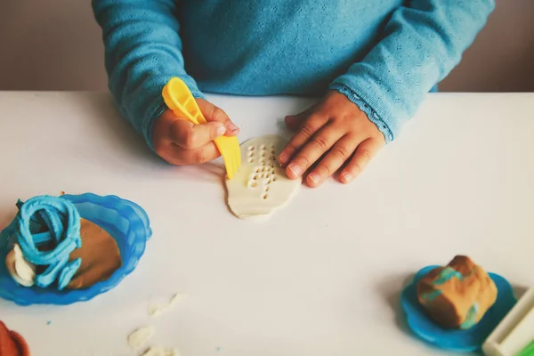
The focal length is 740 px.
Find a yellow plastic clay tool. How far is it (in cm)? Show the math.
Position in the image: (196, 117)
Edges: (166, 84), (239, 166)
Size in pixels = √((239 − 166)² + (166 − 84)²) = 110 px
Actual size ≈ 10.0 cm
Depth = focal length × actual size / size in pixels = 740 × 10.0 / 110 = 67.3 cm
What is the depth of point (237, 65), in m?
0.787
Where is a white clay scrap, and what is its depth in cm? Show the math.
Position in the image: (260, 180)
Edges: (250, 218), (271, 135)
Size in pixels = √((271 − 250)² + (218 − 135)²) = 86 px
Actual size ≈ 7.7 cm
Depth = focal length × actual size / size in pixels = 740 × 7.7 / 86 = 66.3 cm
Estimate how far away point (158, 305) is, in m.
0.583
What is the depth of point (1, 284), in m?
0.589
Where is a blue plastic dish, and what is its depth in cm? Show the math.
Position in the image: (456, 335)
Edges: (407, 319), (509, 311)
Size in pixels = √((509 − 407)² + (319 − 311)²) = 102 px
Actual size ≈ 7.8 cm
Depth = focal length × actual size / size in pixels = 740 × 7.8 / 102 = 56.6 cm
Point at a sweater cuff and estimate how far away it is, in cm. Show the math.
Position in the image: (365, 109)
Edges: (334, 82), (393, 137)
Size in pixels = √((393 − 334)² + (137 − 82)²) = 81 px
Actual size ≈ 7.8 cm
Depth = focal length × actual size / size in pixels = 740 × 7.8 / 81 = 71.3 cm
